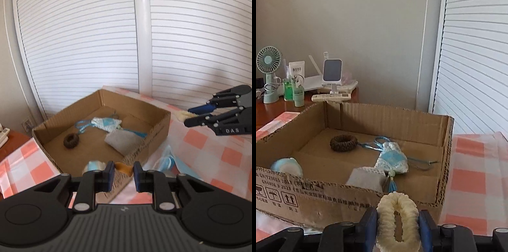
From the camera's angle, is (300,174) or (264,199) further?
(300,174)

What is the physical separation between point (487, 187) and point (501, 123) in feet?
0.82

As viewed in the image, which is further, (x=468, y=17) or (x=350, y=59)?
(x=350, y=59)

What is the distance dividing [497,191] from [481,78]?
39.8cm

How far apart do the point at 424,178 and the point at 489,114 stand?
0.35 metres

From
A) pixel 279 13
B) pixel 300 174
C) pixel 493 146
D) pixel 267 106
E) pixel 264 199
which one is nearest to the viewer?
pixel 264 199

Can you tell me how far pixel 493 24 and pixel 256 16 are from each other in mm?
929

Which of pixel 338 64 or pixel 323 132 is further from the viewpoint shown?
pixel 338 64

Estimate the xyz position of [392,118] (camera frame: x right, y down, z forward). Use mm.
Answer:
(19, -14, 452)

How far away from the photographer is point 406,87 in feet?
3.64

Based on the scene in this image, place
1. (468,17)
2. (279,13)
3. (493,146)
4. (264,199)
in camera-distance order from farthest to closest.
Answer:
1. (279,13)
2. (468,17)
3. (493,146)
4. (264,199)

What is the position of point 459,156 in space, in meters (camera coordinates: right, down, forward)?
(0.140, 0.053, 0.425)

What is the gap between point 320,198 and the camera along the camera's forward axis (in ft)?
0.78

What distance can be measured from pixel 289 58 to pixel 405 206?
102.5 centimetres

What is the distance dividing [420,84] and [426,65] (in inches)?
3.60

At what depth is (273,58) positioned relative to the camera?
809 mm

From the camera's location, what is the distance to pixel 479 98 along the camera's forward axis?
0.65 meters

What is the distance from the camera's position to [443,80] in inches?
37.68

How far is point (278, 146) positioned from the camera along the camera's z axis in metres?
0.35

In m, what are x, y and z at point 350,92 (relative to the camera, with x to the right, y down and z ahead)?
(-0.121, -0.130, 0.919)

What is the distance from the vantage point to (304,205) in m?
0.25

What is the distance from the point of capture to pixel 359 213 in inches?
9.02

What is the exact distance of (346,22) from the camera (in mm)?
962
